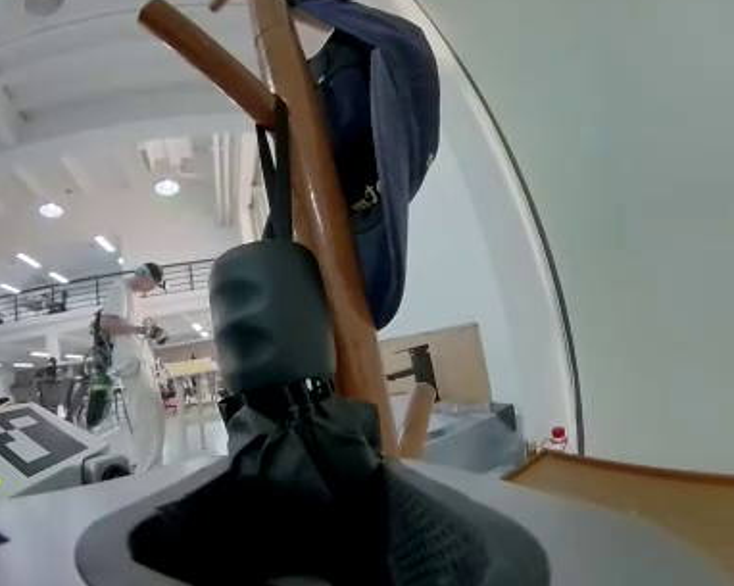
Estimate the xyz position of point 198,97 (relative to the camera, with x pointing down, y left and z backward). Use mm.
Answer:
(-1480, 1161, -1695)

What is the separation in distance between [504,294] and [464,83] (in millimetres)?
742

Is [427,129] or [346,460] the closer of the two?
[346,460]

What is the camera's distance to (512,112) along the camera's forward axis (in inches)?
32.23

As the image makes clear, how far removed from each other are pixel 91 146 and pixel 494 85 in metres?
2.49

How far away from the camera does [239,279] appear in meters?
0.10

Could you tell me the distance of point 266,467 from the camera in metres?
0.08

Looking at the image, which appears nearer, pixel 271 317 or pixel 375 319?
pixel 271 317

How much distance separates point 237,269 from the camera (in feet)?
0.32

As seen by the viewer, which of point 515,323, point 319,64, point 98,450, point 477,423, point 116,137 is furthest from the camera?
point 116,137

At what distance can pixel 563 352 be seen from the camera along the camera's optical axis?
30.80 inches

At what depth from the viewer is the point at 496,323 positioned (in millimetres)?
738

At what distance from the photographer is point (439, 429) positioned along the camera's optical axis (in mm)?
605

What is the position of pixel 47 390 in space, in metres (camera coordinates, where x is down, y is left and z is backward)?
(1.196, 3.908, -2.154)

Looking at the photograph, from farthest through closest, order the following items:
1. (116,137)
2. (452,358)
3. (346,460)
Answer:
1. (116,137)
2. (452,358)
3. (346,460)

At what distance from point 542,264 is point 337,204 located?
85.5cm

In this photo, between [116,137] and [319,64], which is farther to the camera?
[116,137]

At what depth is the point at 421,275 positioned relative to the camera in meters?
1.00

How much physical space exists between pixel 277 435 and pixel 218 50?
176 mm

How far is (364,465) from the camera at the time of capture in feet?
0.30

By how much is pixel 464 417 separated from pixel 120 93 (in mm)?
2733

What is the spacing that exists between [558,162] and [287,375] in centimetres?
94.5

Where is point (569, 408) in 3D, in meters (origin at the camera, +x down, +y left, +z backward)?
(0.316, -0.596, -0.749)
